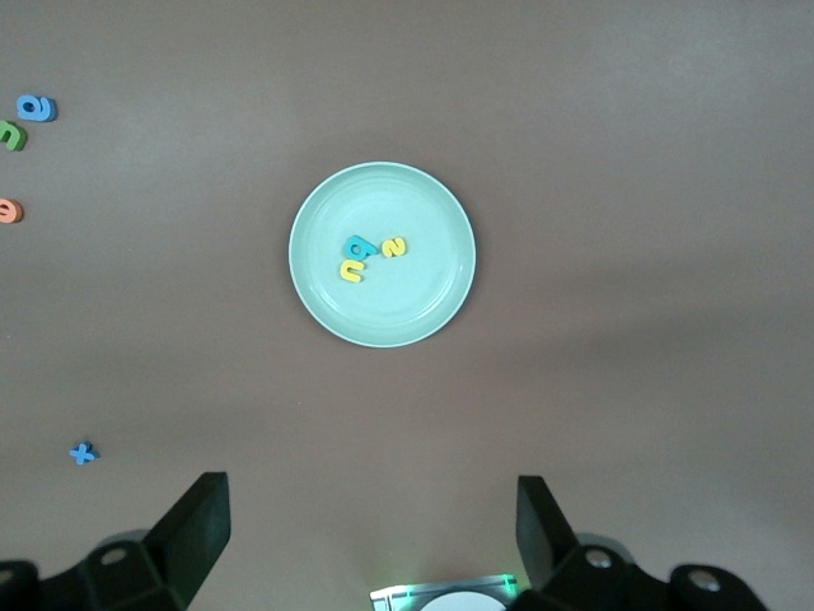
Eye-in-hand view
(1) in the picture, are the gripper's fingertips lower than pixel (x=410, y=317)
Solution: yes
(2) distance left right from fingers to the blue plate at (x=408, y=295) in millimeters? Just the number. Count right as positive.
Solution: 13
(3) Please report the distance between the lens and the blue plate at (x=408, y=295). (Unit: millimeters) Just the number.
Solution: 554
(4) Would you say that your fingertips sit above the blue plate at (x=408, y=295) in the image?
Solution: no
